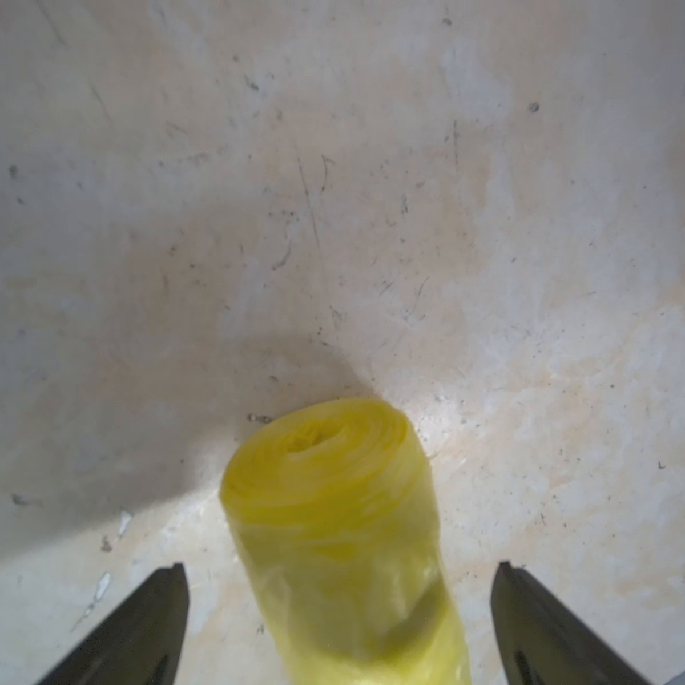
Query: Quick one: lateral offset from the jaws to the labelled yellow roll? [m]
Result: right 0.003
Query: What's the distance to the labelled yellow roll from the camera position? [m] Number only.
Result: 0.086
